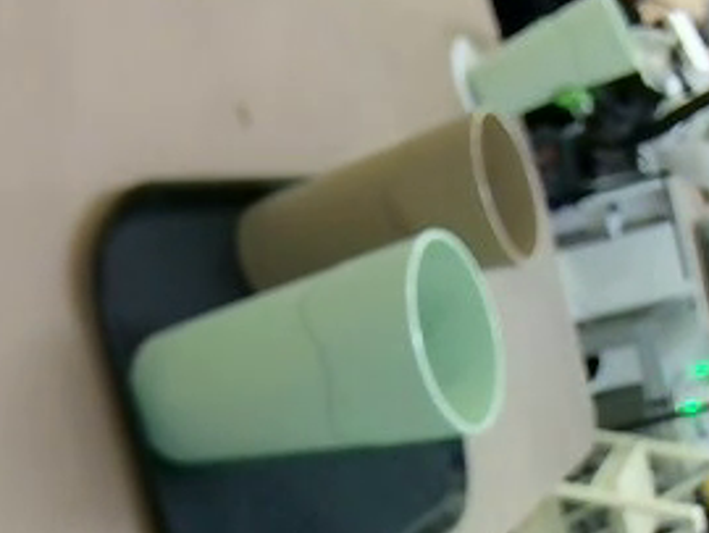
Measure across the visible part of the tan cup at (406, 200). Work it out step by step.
True size: about 17.2 cm
Opposite edges: (239, 224), (536, 182)
Apparent size = sqrt((536 - 239)^2 + (224 - 182)^2) = 300 px
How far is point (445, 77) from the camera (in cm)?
88.5
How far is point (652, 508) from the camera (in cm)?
197.6
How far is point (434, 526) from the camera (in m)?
0.68
